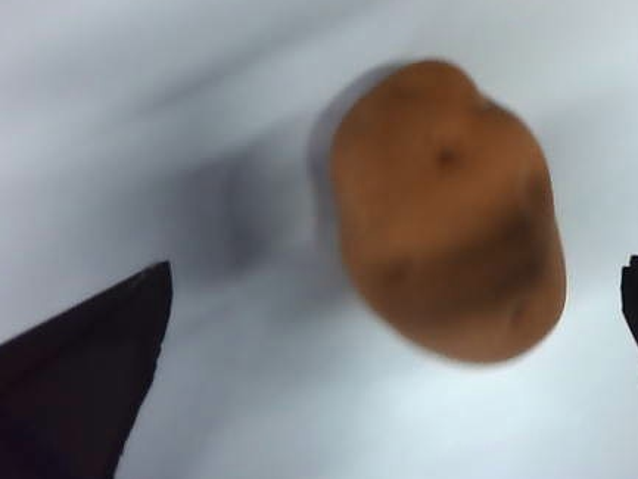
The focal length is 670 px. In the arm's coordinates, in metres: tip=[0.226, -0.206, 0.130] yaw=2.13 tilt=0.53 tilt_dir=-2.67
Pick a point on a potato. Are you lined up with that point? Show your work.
Potato: at (447, 210)
Where the gripper would land: (386, 274)
Gap right in the picture ~ 0.015 m
Gap up in the picture ~ 0.019 m
Picture right, in the arm's axes = (cos(yaw), sin(yaw)) = (cos(2.13), sin(2.13)) = (-0.531, 0.848)
Picture up, in the arm's axes = (-sin(yaw), cos(yaw)) = (-0.848, -0.531)
Move = gap right * picture right + gap up * picture up = 0.015 * (-0.531, 0.848) + 0.019 * (-0.848, -0.531) = (-0.024, 0.003) m
New position = tip + move = (0.226, -0.206) + (-0.024, 0.003) = (0.202, -0.203) m
Distance to move = sqrt((-0.024)**2 + 0.003**2) = 0.024 m
Lined up (within 0.02 m)? 0.024 >= 0.02, so no
